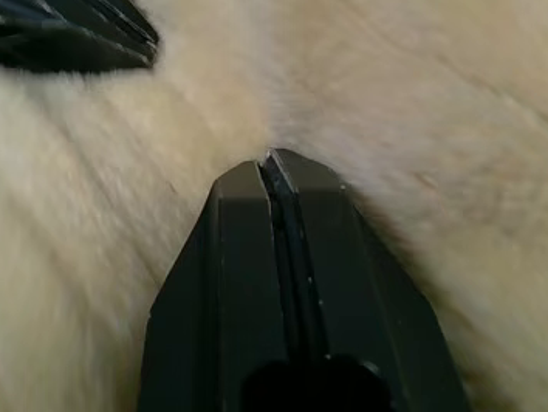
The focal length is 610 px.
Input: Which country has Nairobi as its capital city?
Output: Nairobi is the capital of Kenya.
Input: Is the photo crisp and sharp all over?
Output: No, it is rather soft and blurry, especially across the background.
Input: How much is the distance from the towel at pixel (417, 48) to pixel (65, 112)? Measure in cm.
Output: 6.0
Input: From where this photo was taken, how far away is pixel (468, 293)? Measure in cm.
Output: 7.8
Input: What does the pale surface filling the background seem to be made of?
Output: It seems to be made of a soft, fuzzy fabric, like plush or fleece.
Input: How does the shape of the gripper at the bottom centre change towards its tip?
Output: It tapers, getting narrower towards a blunt, angled tip.
